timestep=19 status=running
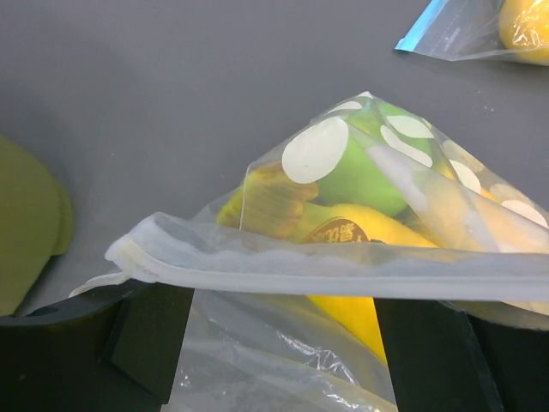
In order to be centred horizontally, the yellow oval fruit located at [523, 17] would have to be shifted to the left.
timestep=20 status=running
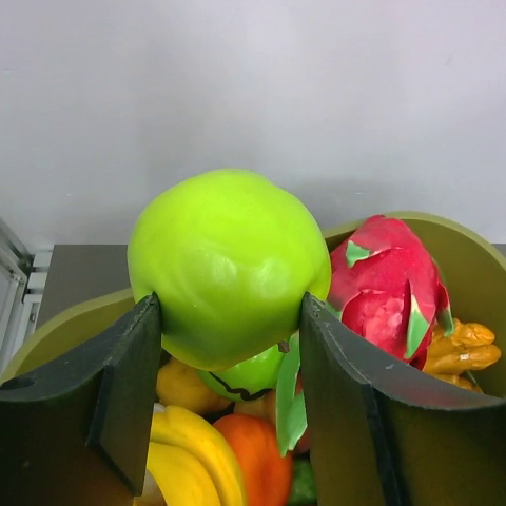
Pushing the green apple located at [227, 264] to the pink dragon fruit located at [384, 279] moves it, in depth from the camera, farther
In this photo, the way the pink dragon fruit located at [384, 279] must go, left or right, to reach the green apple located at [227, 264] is left.
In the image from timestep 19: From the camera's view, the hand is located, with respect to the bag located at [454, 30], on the left.
